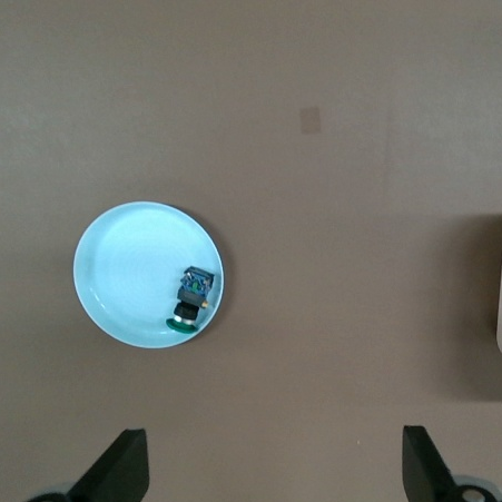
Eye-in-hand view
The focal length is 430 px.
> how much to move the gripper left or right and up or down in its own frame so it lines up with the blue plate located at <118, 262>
left 22.6cm, up 4.2cm
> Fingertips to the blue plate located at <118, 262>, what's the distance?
44.7cm
